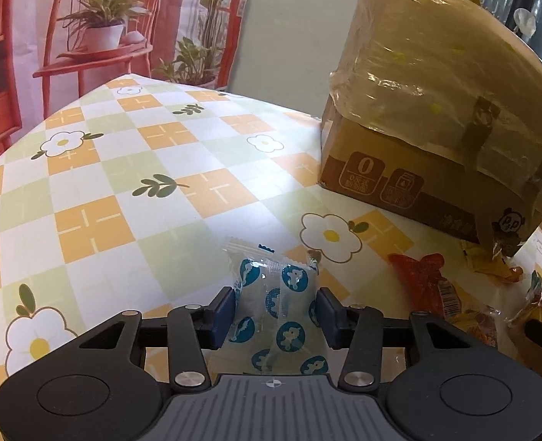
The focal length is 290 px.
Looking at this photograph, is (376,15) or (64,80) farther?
(64,80)

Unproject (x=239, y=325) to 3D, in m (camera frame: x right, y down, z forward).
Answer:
(-0.015, 0.049, 0.127)

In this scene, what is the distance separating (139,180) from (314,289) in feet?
0.58

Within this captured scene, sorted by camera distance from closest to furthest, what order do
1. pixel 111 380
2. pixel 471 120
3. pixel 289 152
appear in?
1. pixel 111 380
2. pixel 471 120
3. pixel 289 152

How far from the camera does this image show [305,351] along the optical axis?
0.13 meters

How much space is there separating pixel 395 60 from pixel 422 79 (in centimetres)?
2.7

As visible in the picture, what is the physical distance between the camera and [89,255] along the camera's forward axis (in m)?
0.16

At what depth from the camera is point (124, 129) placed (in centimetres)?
28.3

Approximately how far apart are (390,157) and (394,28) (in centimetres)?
11.5

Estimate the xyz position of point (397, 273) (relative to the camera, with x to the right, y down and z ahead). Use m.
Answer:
(0.105, 0.044, 0.218)

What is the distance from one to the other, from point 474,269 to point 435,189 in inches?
3.98

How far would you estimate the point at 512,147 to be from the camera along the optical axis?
0.623ft

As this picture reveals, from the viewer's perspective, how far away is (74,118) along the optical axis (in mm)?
283

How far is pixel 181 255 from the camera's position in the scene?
185 millimetres

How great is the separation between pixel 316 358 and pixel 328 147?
0.20 metres

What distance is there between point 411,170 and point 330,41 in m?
1.41

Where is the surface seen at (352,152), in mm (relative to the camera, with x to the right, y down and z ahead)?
(73, -61, 243)

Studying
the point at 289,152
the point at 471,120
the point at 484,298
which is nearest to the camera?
the point at 471,120

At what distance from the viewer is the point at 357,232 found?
0.25 meters

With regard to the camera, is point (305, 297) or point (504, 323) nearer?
point (305, 297)

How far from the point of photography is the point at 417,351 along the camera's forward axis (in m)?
0.07

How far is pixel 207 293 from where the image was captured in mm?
169

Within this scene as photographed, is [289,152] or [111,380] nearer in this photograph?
[111,380]
